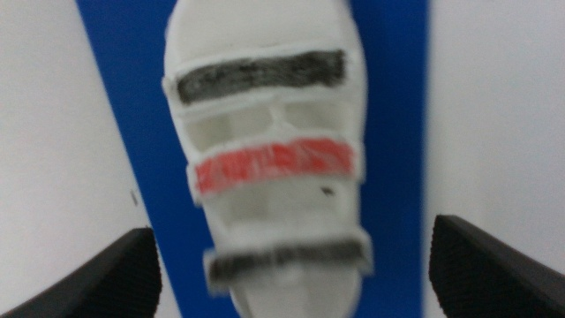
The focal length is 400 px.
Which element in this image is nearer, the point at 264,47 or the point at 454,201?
the point at 264,47

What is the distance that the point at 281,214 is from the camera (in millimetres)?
115

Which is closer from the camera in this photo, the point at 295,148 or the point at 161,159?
the point at 295,148

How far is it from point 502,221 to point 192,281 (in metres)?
0.13

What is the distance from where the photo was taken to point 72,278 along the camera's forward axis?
0.294ft

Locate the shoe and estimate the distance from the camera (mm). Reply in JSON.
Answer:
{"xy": [268, 168], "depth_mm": 109}

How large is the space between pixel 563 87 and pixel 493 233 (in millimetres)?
59

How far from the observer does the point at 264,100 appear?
109 mm

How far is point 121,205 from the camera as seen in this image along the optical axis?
15.6 cm

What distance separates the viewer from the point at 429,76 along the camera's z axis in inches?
5.46

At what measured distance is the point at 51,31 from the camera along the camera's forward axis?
132mm

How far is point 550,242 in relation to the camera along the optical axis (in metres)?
0.16

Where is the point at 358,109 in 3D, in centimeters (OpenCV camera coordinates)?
(2.3, -1.5, 12.1)

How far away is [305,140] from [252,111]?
1.7 centimetres

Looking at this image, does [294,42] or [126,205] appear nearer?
[294,42]

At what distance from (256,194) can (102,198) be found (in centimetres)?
7.4

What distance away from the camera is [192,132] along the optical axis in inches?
4.52

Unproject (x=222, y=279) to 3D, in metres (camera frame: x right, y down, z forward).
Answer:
(-0.018, 0.035, 0.116)
